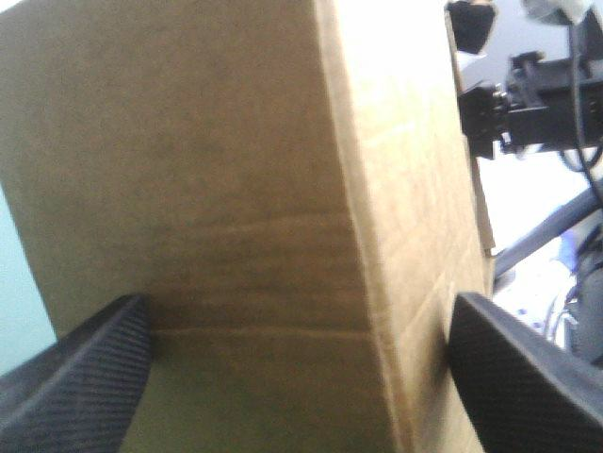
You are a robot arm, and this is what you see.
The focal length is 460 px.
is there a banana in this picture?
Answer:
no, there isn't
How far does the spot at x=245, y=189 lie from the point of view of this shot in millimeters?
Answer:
96mm.
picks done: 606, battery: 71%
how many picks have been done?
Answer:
606 picks
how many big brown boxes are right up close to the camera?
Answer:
there's one big brown box up close.
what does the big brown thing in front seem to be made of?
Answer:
cardboard
